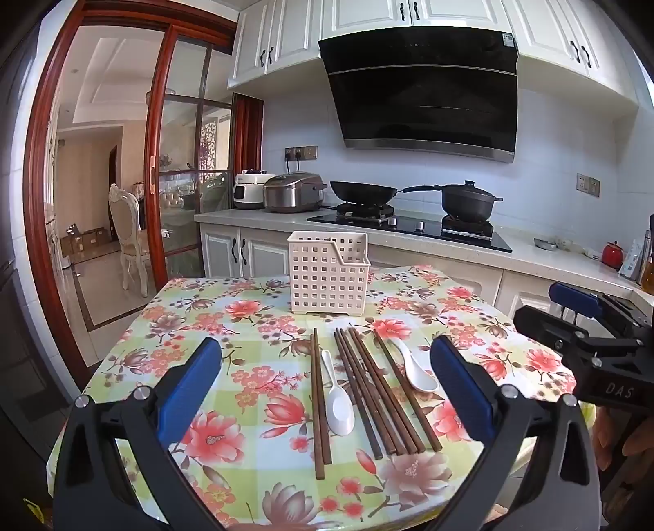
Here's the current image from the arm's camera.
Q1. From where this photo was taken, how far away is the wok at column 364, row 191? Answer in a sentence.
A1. I'd estimate 39.2 inches.

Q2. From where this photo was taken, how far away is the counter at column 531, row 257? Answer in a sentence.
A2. I'd estimate 24.6 inches.

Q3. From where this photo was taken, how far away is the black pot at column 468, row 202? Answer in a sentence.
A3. I'd estimate 32.0 inches.

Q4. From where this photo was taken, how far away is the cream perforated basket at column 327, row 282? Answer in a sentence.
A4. I'd estimate 18.1 inches.

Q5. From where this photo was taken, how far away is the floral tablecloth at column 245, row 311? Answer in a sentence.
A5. I'd estimate 19.1 inches.

